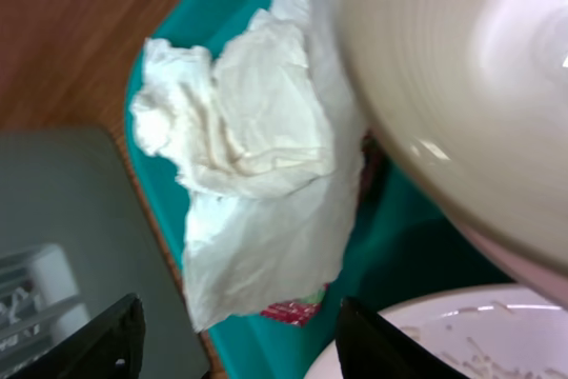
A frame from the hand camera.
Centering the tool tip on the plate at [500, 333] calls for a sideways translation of 0.080 metres right.
